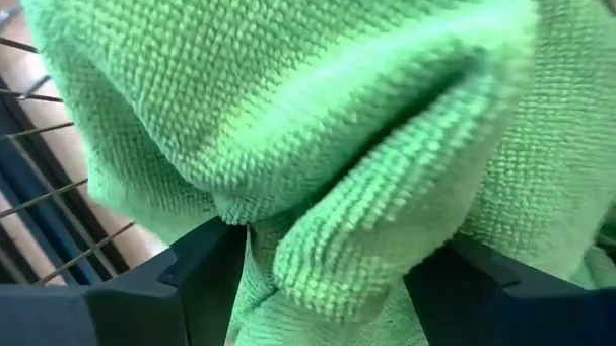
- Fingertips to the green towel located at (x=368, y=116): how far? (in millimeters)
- My estimate: 57 millimeters.
